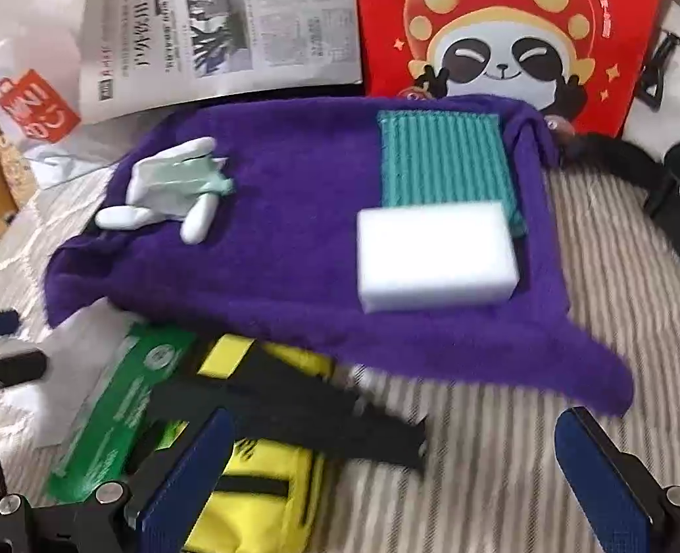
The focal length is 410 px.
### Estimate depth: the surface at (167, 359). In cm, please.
approx. 21.1 cm

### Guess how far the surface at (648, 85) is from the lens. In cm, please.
approx. 22.0 cm

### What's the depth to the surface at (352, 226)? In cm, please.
approx. 26.8 cm

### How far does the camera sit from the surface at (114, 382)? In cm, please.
approx. 20.2 cm

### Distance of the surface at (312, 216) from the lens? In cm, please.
approx. 28.0 cm

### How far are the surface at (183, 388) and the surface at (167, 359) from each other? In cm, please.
approx. 4.1 cm

